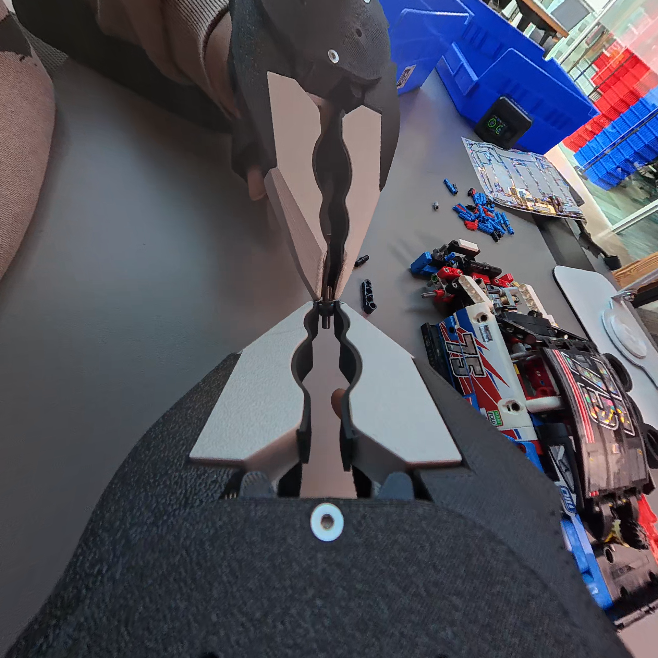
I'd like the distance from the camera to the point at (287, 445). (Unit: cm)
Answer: The point at (287, 445) sits about 7 cm away.
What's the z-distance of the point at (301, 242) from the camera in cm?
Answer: The point at (301, 242) sits about 13 cm away.
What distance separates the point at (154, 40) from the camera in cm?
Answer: That's 19 cm.
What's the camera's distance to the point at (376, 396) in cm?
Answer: Looks like 8 cm.
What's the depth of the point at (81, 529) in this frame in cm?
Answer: The depth is 11 cm.
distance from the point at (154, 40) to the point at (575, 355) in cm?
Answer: I get 35 cm.
